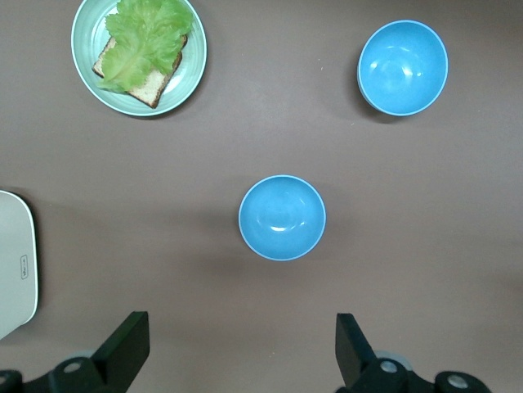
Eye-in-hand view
the blue bowl @ (x=404, y=60) real width - 13.0 centimeters
the blue bowl @ (x=404, y=60) depth value - 49.7 centimeters
the green bowl @ (x=90, y=36) depth (from camera) - 47.8 centimeters
